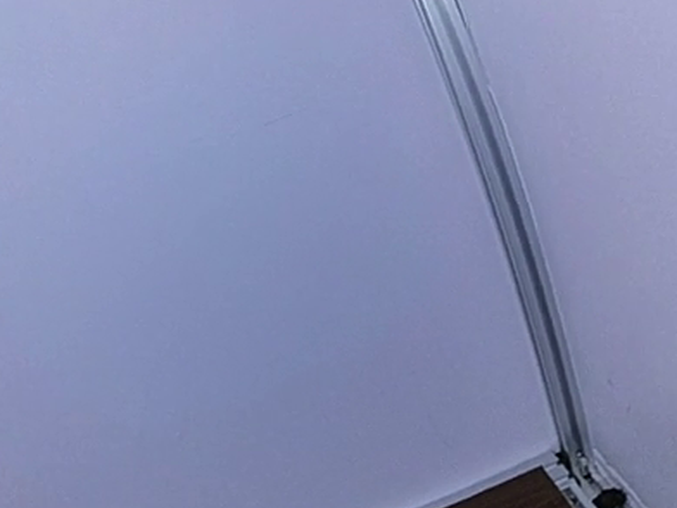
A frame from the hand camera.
Seen from the camera, the spot at column 346, row 337 lies at a depth of 576 millimeters.
In camera coordinates, the spot at column 463, row 120 has a depth of 548 millimeters.
For the spot at column 330, row 111 versus the spot at column 605, row 294, closer to the camera is the spot at column 605, row 294.
The camera's distance to the spot at column 413, row 63 comes out to 539 millimeters.
